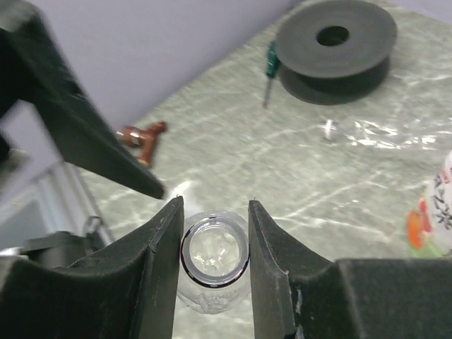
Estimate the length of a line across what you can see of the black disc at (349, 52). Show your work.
Actual size ≈ 17.8 cm
Opposite edges: (276, 52), (390, 52)
Size in pixels = 390 − 276 = 114 px
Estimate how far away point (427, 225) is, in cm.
31.5
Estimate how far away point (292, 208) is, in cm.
45.2
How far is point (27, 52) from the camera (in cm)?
13.3
